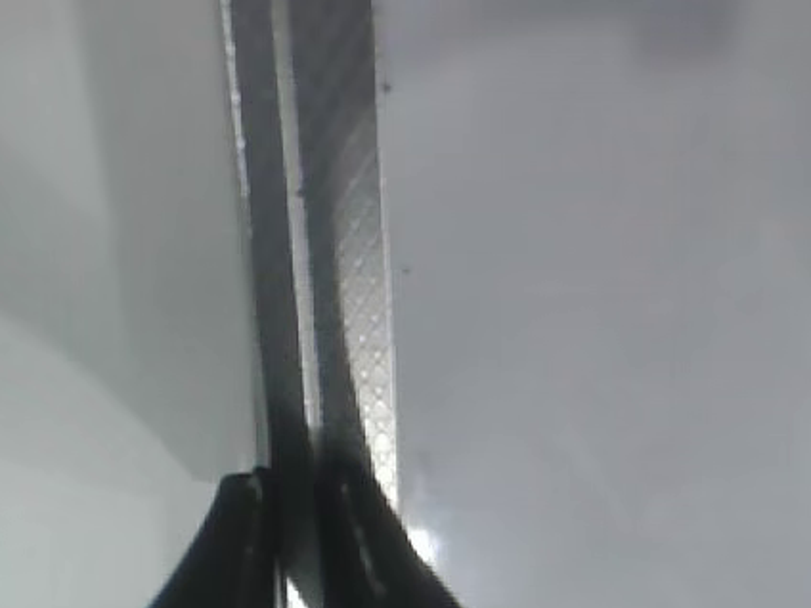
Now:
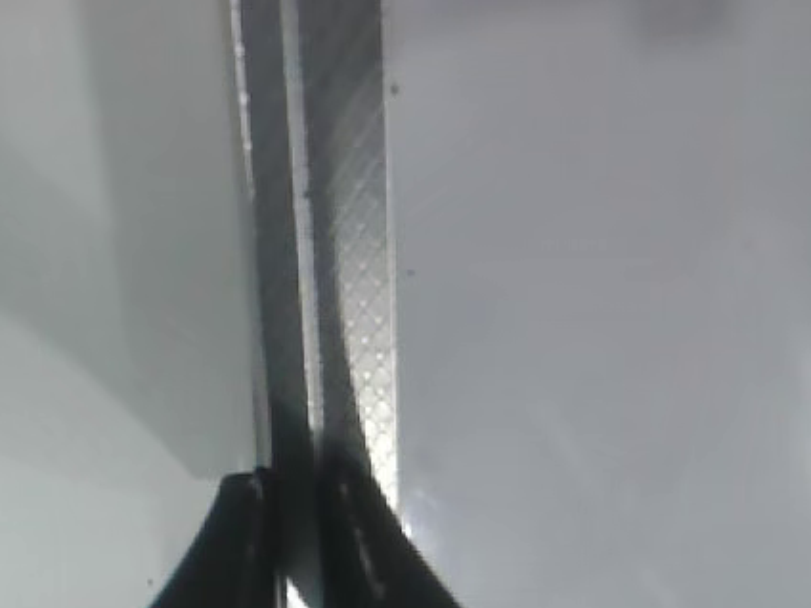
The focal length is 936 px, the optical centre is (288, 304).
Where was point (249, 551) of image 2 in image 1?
on the gripper
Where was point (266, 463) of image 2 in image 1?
on the gripper
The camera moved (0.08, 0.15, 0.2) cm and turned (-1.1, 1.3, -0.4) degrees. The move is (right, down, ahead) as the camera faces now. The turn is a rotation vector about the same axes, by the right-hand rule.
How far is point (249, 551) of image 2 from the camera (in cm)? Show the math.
Same point in image 1: it moves with the camera, so can't triangulate
Estimated depth ≈ 9.5 cm
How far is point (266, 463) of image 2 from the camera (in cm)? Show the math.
Same point in image 1: it moves with the camera, so can't triangulate
Estimated depth ≈ 12.4 cm
